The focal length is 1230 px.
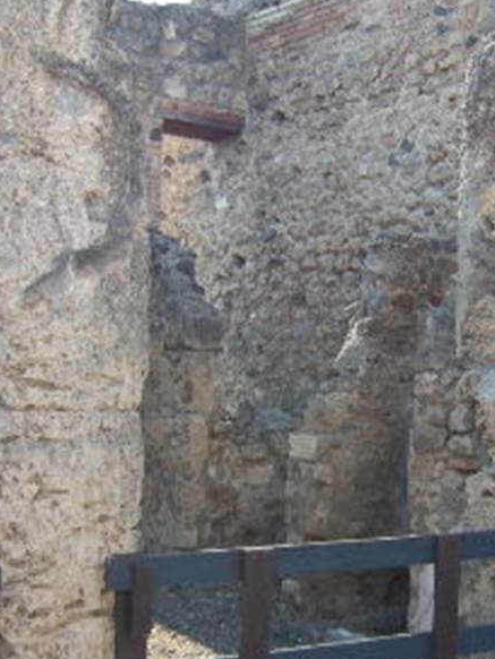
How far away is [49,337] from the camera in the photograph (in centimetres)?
350

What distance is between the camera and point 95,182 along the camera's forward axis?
3631 mm

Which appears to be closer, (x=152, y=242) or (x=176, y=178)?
(x=152, y=242)

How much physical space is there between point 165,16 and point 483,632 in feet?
26.7

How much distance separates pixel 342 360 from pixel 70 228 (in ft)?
12.5

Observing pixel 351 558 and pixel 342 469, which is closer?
pixel 351 558

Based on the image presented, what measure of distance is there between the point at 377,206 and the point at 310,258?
2.89 feet

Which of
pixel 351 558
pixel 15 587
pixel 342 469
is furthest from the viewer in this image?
pixel 342 469

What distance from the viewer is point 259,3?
37.7 feet

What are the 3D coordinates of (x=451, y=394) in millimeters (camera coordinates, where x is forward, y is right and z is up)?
(5049, 840, -268)

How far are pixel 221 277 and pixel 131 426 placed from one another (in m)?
8.19

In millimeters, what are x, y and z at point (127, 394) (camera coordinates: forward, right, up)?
(3672, -355, -193)

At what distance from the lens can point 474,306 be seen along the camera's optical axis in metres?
4.80

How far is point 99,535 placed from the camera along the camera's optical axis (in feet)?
11.7

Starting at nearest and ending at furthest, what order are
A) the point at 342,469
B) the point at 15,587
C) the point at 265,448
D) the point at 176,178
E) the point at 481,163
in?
the point at 15,587 → the point at 481,163 → the point at 342,469 → the point at 265,448 → the point at 176,178

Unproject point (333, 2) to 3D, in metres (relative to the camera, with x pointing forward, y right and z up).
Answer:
(10.68, 0.75, 2.82)

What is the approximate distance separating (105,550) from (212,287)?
841cm

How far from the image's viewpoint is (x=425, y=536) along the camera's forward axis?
423 centimetres

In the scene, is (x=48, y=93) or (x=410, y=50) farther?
(x=410, y=50)

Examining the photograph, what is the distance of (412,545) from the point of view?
13.8ft

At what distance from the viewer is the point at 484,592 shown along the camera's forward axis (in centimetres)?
473

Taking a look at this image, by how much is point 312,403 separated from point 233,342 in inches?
174

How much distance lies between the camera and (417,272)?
731 centimetres
